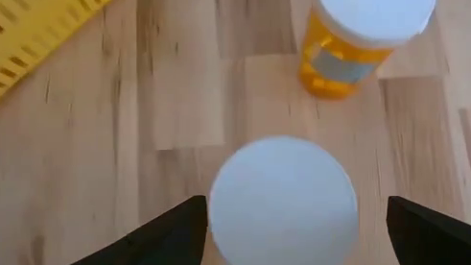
Check whether the white cap located at (374, 12) lies right of the TCP. (yes/no)

Yes.

Does the slotted yellow plastic basket located at (20, 14) lie left or right of the jaws?

left

How far forward along the tool axis does the slotted yellow plastic basket located at (20, 14) sit relative to the gripper's fingertips? [cm]

4.7

Is moving up or moving down in the wrist cam view what aims the gripper at the white cap located at (374, 12)?

up

